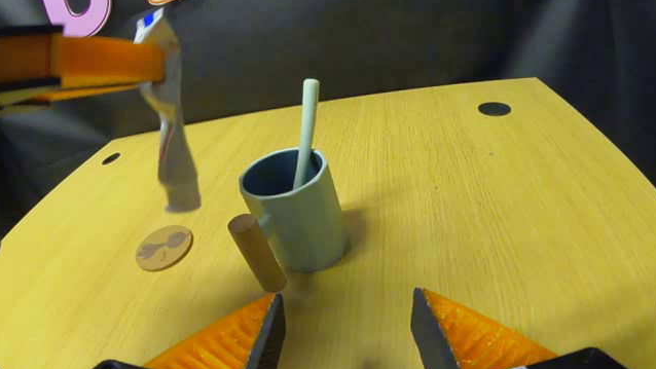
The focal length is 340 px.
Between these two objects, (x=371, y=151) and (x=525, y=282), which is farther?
(x=371, y=151)

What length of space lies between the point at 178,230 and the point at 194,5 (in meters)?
0.509

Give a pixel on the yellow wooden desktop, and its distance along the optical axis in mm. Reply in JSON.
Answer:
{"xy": [506, 223], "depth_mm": 285}

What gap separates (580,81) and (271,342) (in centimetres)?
81.1

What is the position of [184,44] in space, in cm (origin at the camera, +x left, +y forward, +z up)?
(31.3, 59.9, 33.2)

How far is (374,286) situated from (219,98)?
1.961ft

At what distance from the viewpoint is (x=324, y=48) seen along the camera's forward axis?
1.965 feet

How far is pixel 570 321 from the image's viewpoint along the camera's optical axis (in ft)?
0.588

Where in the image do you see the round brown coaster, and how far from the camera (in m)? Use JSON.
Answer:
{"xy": [164, 248], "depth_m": 0.372}

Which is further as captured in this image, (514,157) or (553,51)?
(553,51)

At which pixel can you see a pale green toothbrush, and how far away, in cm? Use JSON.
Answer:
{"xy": [306, 128], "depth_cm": 27.9}

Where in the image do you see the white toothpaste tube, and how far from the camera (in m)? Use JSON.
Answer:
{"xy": [173, 136], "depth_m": 0.194}

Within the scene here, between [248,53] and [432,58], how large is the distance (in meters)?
0.378

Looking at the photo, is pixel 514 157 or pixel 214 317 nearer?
pixel 214 317

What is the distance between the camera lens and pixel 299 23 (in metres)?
0.565

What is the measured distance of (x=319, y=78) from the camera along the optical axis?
645 mm

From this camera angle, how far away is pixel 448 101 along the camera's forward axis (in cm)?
54.8

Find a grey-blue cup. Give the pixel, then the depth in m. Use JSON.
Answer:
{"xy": [298, 218], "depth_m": 0.259}

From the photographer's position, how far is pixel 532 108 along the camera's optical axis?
0.459 metres

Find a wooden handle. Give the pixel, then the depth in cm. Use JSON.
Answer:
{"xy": [257, 252], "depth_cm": 23.4}

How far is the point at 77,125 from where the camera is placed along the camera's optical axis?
0.697m

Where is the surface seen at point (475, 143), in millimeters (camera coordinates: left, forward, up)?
(-202, 416, 61)

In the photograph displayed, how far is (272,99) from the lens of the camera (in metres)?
0.686
